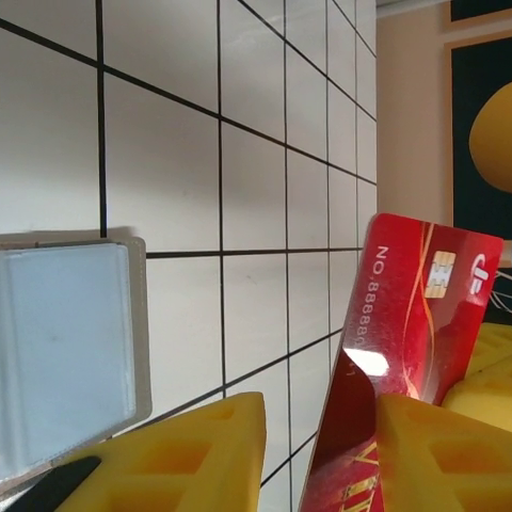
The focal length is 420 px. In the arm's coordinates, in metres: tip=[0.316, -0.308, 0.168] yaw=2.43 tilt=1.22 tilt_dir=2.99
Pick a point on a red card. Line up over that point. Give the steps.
Red card: pixel (425, 282)
Going straight down, the gripper lands at: (321, 412)
Error right in the picture ≈ 0.006 m
Error up in the picture ≈ 0.029 m
Picture right, in the arm's axes = (cos(yaw), sin(yaw)) = (cos(2.43), sin(2.43)) = (-0.757, 0.653)
Picture up, in the arm's axes = (-sin(yaw), cos(yaw)) = (-0.653, -0.757)
Move = error right * picture right + error up * picture up = 0.006 * (-0.757, 0.653) + 0.029 * (-0.653, -0.757) = (-0.023, -0.018) m
Target = tip + move = (0.316, -0.308) + (-0.023, -0.018) = (0.293, -0.326) m
Length of the move = sqrt((-0.023)^2 + (-0.018)^2) = 0.029 m
Lined up already (within 0.02 m)? 0.029 >= 0.02, so no
